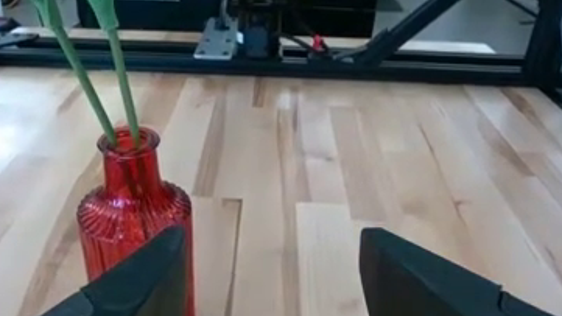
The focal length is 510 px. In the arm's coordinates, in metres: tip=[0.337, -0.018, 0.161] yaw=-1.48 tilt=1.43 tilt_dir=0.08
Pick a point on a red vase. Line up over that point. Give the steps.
Red vase: pixel (131, 218)
Where the gripper would land: below the image
Error right in the image ≈ -0.057 m
Error up in the image ≈ 0.120 m
Image right, in the arm's axes = (cos(yaw), sin(yaw)) = (cos(-1.48), sin(-1.48)) = (0.091, -0.996)
Image up, in the arm's axes = (-sin(yaw), cos(yaw)) = (0.996, 0.091)
Move = error right × image right + error up × image up = -0.057 × (0.091, -0.996) + 0.120 × (0.996, 0.091) = (0.114, 0.068) m
Goal = tip + move = (0.337, -0.018) + (0.114, 0.068) = (0.451, 0.050) m
Distance to move = √(0.114² + 0.068²) = 0.133 m
Already lined up (within 0.02 m)? 0.133 ≥ 0.02, so no
